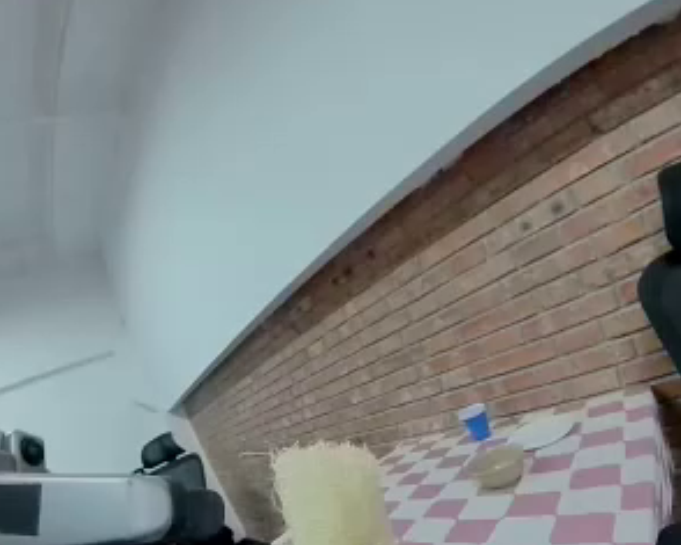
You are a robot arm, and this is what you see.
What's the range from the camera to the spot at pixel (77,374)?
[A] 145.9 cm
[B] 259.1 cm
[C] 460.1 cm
[B] 259.1 cm
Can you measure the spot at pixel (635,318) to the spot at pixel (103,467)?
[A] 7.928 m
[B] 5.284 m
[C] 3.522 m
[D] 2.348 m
[C] 3.522 m
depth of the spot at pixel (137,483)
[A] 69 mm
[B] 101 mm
[B] 101 mm
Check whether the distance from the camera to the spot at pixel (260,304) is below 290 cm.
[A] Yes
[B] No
[A] Yes
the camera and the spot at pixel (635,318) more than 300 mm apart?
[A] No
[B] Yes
[B] Yes
